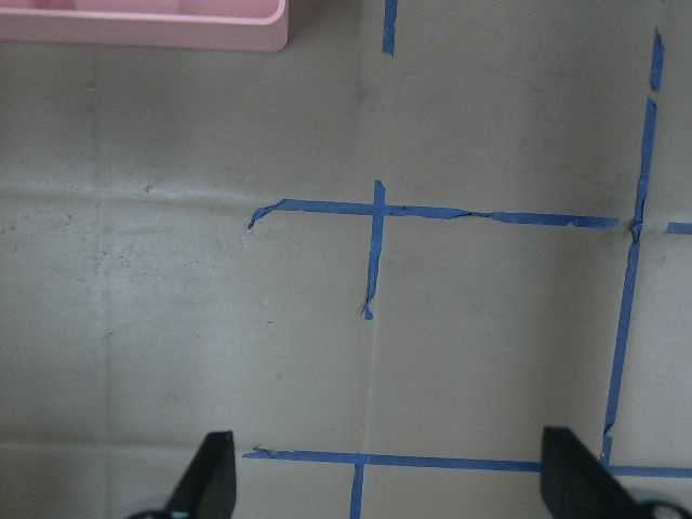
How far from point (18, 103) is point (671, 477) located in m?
0.711

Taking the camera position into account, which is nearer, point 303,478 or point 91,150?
point 91,150

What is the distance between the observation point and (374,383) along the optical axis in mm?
477

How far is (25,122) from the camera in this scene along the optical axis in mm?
439

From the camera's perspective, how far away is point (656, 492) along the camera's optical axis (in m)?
0.497

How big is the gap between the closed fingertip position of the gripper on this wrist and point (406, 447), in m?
0.352

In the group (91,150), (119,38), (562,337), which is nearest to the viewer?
(119,38)

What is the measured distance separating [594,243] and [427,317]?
0.168 meters

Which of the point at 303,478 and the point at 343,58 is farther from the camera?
the point at 303,478

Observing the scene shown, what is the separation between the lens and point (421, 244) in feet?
1.508

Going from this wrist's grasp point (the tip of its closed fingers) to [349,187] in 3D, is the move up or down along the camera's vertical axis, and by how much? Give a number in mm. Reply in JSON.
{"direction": "up", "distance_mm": 122}

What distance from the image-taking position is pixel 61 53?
432 millimetres

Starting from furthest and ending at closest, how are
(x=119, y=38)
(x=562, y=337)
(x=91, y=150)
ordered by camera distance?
(x=562, y=337)
(x=91, y=150)
(x=119, y=38)

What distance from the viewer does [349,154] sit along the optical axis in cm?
44.8

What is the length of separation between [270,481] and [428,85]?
1.319 ft

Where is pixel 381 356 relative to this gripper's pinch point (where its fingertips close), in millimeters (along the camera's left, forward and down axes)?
(-16, 314, 35)

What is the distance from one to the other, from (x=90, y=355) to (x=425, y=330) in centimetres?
31.6

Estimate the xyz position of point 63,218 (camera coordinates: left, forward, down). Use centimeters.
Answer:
(26.2, 45.1, -3.4)

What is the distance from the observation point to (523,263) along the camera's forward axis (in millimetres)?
463

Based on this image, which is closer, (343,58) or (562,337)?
(343,58)

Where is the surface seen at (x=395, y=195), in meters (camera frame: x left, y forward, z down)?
(-0.039, 0.453, -0.055)

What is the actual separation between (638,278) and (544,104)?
0.607ft

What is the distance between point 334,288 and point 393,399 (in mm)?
122

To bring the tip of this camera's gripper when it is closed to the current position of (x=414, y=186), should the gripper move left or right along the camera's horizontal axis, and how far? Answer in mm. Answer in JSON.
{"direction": "right", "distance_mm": 45}

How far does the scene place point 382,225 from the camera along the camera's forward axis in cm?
45.7

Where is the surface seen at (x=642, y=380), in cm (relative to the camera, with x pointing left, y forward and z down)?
(-28.0, 48.0, 12.0)

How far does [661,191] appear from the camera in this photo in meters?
0.456
